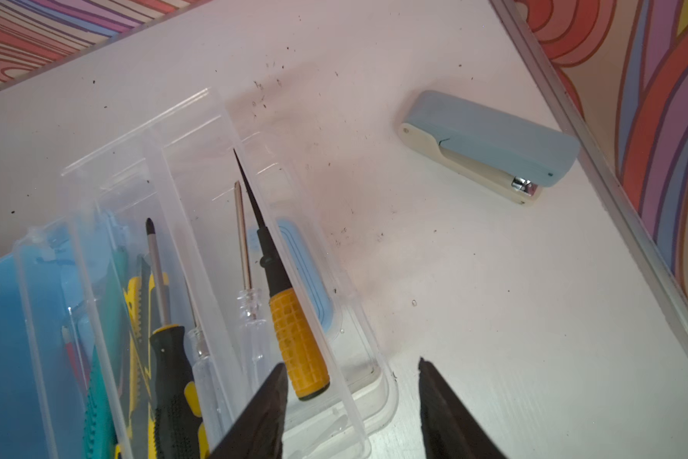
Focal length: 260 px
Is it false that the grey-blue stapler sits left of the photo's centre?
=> yes
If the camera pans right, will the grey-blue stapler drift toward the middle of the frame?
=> yes
